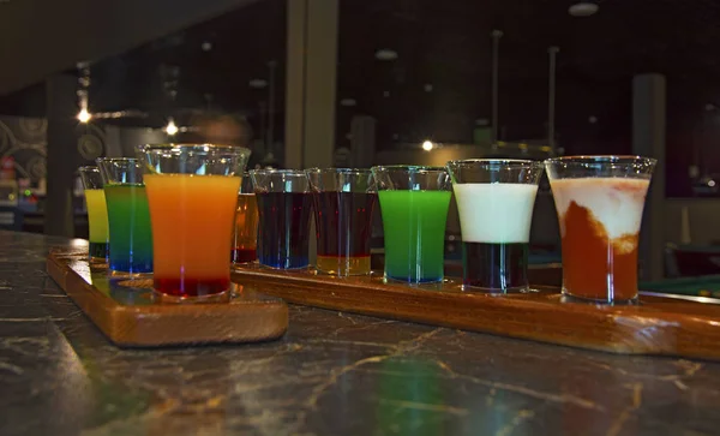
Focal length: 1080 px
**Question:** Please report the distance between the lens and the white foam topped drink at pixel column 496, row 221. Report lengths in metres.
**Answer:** ~0.585 metres.

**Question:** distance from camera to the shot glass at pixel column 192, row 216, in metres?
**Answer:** ~0.531 metres.

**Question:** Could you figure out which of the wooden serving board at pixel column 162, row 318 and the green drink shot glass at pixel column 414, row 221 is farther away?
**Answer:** The green drink shot glass.

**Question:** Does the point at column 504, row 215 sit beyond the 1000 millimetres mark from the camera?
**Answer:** No.

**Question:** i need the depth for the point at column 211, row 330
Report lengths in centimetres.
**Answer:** ~50.3 centimetres.

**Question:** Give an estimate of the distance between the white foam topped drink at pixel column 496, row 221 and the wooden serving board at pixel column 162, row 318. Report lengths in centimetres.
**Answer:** ~19.1 centimetres.

